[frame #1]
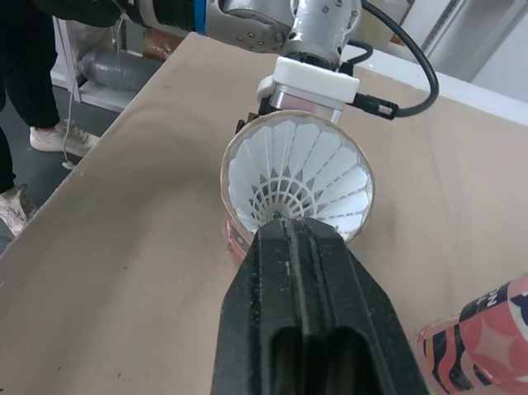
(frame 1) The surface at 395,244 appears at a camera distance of 31 cm.
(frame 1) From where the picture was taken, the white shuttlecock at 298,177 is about 18 cm away.
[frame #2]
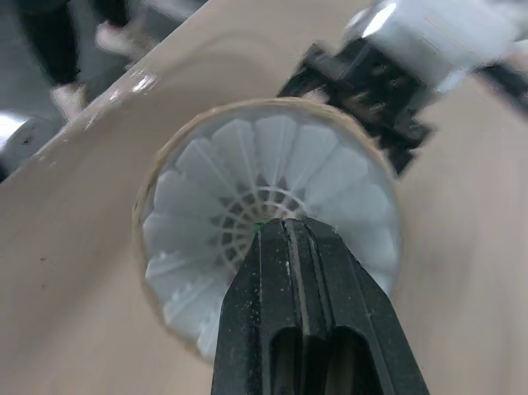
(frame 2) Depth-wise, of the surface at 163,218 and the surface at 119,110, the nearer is the surface at 163,218.
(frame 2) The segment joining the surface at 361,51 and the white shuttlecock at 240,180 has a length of 9 cm.
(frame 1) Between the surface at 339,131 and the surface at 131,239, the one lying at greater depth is the surface at 131,239.
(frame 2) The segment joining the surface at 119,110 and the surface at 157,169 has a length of 18 cm.
